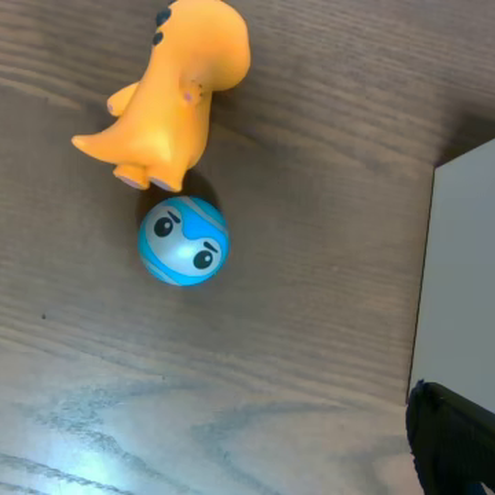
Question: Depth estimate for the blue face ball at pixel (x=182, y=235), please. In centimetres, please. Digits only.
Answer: 26.6

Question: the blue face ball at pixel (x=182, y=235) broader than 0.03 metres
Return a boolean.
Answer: true

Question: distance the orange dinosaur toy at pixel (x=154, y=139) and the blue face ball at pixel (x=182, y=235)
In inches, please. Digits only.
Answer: 2.5

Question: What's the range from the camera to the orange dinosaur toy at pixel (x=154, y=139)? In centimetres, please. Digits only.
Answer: 27.6

